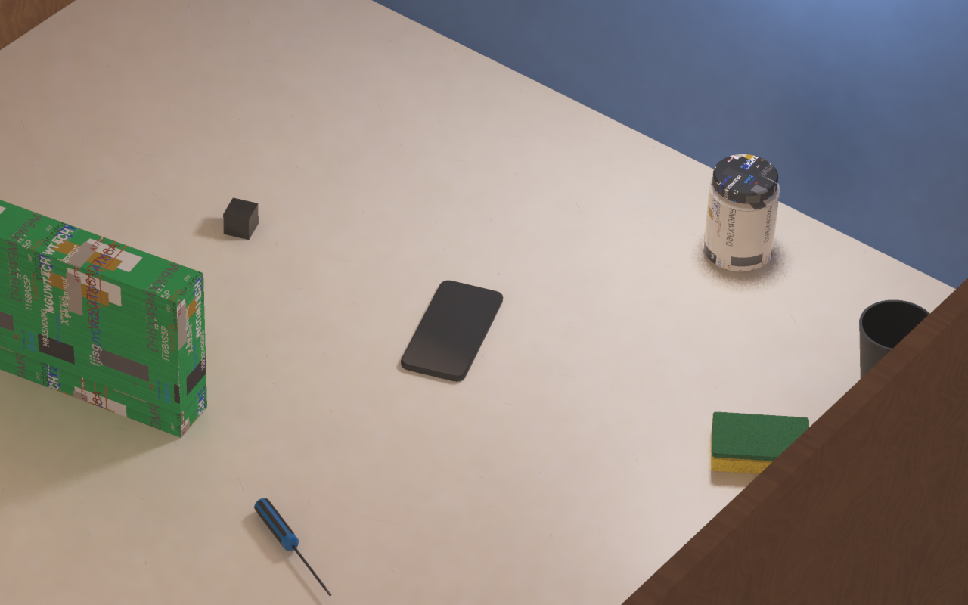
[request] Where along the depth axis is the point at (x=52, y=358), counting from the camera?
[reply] 12.3 ft
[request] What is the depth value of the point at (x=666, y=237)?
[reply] 13.1 ft
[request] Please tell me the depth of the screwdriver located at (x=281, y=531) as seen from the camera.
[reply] 11.8 ft
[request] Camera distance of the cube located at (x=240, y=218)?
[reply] 13.0 ft
